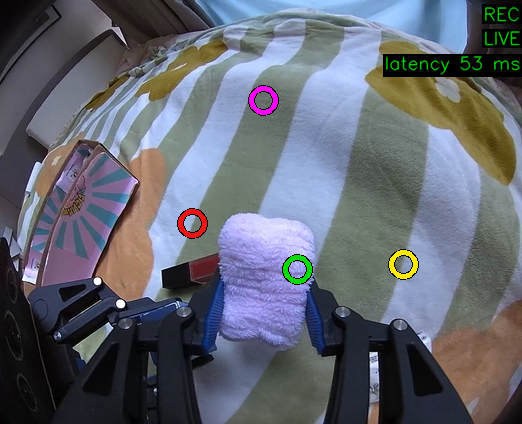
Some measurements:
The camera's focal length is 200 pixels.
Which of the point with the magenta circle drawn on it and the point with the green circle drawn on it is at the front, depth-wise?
the point with the green circle drawn on it

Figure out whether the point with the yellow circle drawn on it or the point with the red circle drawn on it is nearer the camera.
the point with the yellow circle drawn on it

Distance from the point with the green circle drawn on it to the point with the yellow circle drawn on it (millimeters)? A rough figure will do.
approx. 108 millimeters

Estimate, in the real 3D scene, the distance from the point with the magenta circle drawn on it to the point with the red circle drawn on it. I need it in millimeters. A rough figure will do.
approx. 169 millimeters

